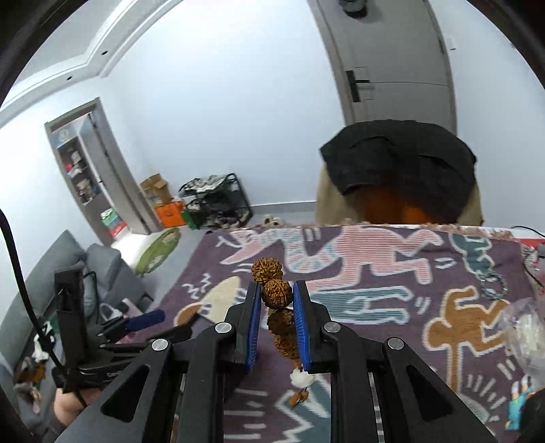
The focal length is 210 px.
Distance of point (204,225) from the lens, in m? About 2.19 m.
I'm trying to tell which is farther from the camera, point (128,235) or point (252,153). Point (128,235).
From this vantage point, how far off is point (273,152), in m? About 1.63 m.
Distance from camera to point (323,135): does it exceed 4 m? No.
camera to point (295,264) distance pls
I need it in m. About 0.40 m.
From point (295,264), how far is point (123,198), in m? About 2.95 m.
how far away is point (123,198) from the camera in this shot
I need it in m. About 2.33 m.
